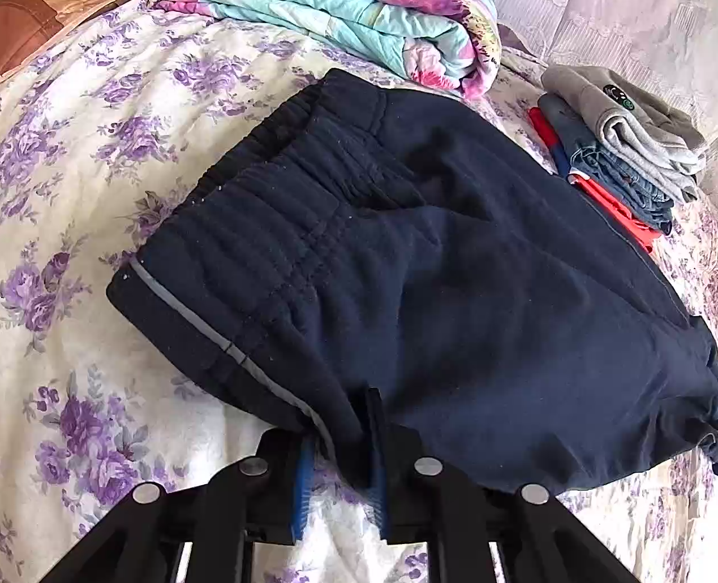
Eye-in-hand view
The camera depth at the point at 331,534 is 9.9 cm.
distance from the point at 110,493 to the point at 636,344 is roughly 29.2 cm
Of the point at 270,81 and the point at 374,418, the lower depth value goes to the point at 374,418.
The point at 575,254 appears at a camera distance of 22.9 cm.
The camera is separated from the point at 636,344 by 17.8 cm.
The distance from the camera to the point at 110,493 is 8.1 cm.
The image puts the point at 630,270 at a depth of 28.2 cm.
